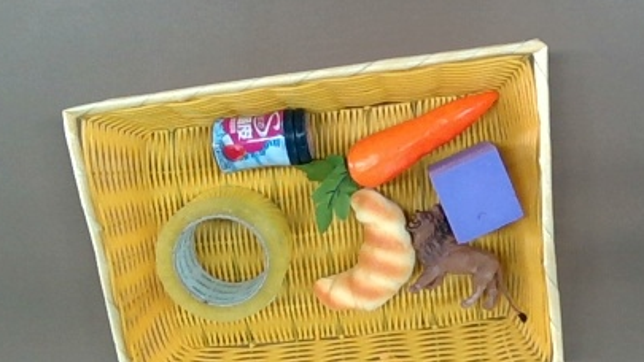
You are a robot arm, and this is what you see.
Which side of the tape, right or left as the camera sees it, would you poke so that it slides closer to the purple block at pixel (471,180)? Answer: left
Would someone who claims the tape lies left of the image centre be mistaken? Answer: no
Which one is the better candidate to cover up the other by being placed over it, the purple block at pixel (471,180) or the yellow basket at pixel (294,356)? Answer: the yellow basket
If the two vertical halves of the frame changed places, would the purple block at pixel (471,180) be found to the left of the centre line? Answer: yes
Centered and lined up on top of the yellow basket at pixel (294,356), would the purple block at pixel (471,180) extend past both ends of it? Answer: no
